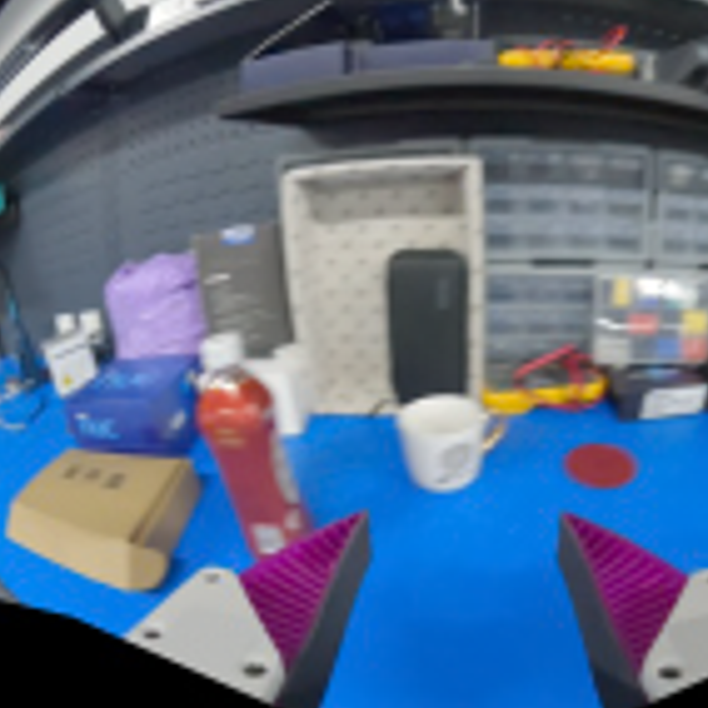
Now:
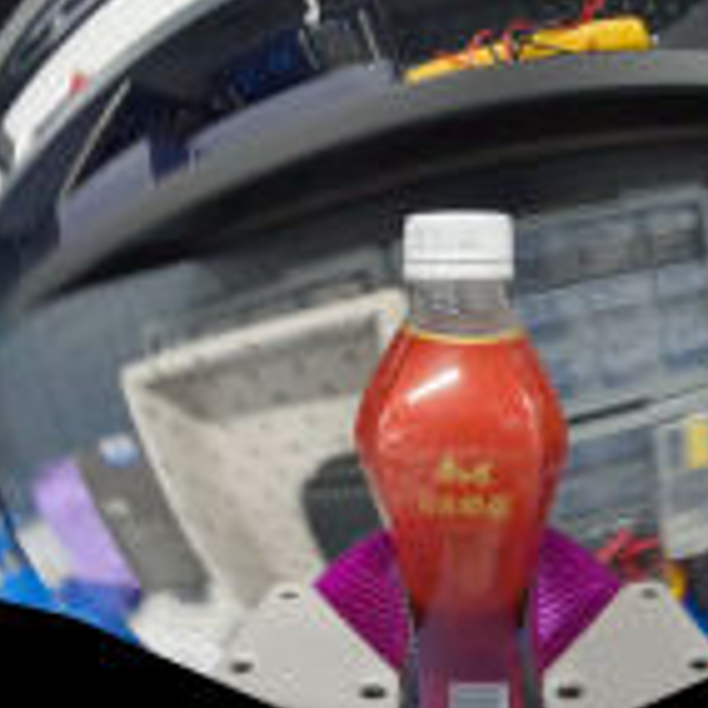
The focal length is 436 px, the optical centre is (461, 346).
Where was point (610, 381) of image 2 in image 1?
[573, 243]
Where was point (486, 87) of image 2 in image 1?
[546, 77]
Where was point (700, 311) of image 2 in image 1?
[634, 218]
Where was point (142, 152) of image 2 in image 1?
[335, 49]
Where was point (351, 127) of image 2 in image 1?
[483, 78]
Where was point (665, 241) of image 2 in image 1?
[619, 173]
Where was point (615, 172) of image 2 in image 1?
[603, 132]
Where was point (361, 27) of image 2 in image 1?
[473, 14]
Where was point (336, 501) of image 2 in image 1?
[415, 263]
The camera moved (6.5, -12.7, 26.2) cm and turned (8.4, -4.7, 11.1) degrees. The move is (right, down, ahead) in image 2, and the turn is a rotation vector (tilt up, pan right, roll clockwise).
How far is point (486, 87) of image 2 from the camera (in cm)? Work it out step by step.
In image 1: (546, 77)
Lens distortion: too large to triangulate
Estimated depth ≈ 19.0 cm
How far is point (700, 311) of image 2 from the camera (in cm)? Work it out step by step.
In image 1: (634, 218)
Lens distortion: too large to triangulate
Estimated depth ≈ 34.8 cm
